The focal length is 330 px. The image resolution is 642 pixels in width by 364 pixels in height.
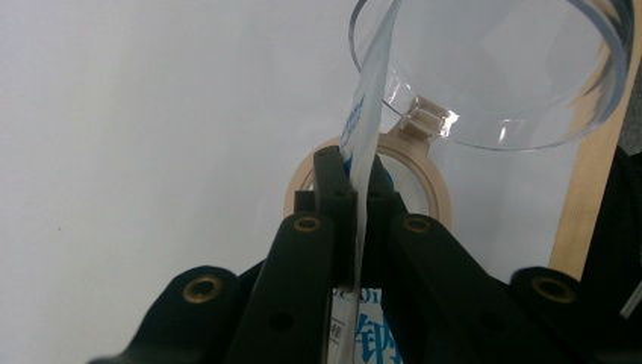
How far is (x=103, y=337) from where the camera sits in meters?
0.256

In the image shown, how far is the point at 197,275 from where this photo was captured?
0.212 feet

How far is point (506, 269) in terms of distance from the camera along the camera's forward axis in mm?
238

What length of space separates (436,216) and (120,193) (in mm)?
243

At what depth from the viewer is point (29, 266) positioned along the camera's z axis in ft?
0.872

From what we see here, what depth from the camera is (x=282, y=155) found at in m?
0.255

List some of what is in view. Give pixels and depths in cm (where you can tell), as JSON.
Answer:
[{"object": "printed pouch", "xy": [367, 122]}, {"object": "tan tape roll", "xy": [423, 182], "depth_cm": 15.4}]

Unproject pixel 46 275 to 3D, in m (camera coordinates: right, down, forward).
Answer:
(-0.222, 0.076, 0.264)

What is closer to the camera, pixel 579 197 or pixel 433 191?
pixel 433 191

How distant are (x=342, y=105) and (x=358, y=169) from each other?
167 millimetres

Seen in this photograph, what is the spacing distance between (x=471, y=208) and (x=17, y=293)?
0.366 meters

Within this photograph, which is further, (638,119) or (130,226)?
(638,119)

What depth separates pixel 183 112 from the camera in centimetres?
26.4

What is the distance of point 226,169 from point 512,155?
8.60 inches

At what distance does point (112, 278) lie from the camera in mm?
259

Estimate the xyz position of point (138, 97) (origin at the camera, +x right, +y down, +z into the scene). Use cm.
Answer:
(-14.9, -6.9, 26.8)

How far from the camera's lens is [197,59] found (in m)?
0.266

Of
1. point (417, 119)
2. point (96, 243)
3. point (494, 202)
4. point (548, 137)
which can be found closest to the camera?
point (548, 137)
